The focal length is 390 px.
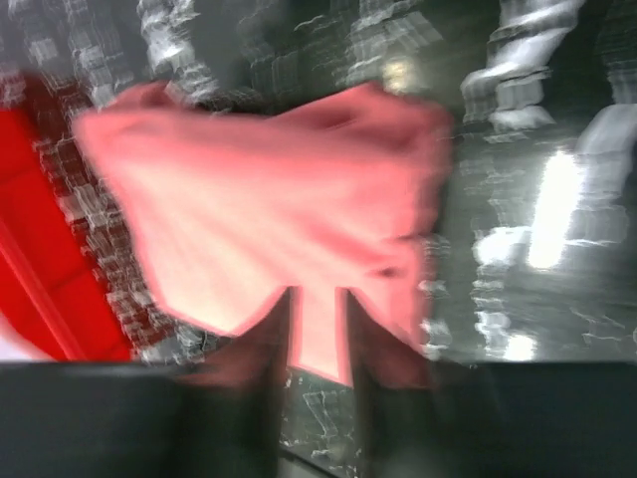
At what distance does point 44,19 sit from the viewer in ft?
1.01

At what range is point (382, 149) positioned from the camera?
18.1 centimetres

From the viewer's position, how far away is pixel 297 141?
201mm

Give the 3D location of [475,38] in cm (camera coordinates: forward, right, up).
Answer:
(16.8, 6.7, 8.9)

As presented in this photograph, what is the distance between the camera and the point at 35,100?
37.6cm

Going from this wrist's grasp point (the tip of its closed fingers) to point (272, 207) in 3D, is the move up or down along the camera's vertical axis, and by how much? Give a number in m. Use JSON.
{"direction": "up", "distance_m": 0.040}

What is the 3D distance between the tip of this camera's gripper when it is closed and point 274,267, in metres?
0.11

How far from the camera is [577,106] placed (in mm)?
162

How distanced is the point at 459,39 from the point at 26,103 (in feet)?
1.39

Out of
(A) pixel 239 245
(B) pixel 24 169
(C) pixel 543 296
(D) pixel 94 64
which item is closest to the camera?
(C) pixel 543 296

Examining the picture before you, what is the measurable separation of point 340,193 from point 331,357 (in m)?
0.14

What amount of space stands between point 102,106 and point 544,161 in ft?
1.10

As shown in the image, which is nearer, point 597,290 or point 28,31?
point 597,290

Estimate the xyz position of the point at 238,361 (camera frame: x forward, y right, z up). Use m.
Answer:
(0.078, -0.017, -0.024)

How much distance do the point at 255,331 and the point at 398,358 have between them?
3.8 centimetres

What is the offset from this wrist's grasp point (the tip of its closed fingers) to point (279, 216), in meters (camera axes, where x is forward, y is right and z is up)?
(0.076, -0.023, 0.035)

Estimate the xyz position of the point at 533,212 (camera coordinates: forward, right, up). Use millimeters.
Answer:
(194, 106, 15)

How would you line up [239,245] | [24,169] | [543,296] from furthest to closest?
[24,169] → [239,245] → [543,296]

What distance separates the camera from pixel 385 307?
0.23 m

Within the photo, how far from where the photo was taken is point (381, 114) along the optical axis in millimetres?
192

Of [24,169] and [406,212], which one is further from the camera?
[24,169]

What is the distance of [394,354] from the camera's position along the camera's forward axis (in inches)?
3.27

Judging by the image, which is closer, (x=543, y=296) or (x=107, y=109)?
(x=543, y=296)

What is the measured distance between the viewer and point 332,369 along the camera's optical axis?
0.29 metres

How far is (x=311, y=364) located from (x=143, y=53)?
0.844ft

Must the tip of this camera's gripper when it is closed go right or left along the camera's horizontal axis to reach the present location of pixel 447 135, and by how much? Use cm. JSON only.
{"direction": "right", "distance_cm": 6.5}
